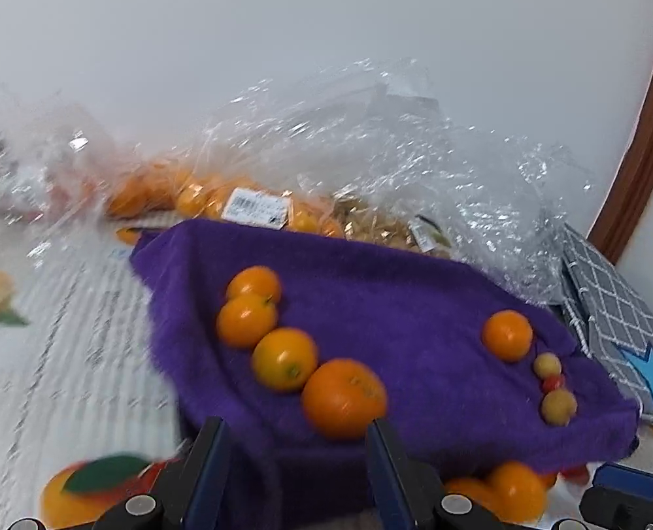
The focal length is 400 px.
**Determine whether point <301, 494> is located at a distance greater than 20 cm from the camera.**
no

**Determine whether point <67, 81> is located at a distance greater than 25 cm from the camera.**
yes

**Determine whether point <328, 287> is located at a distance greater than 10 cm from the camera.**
yes

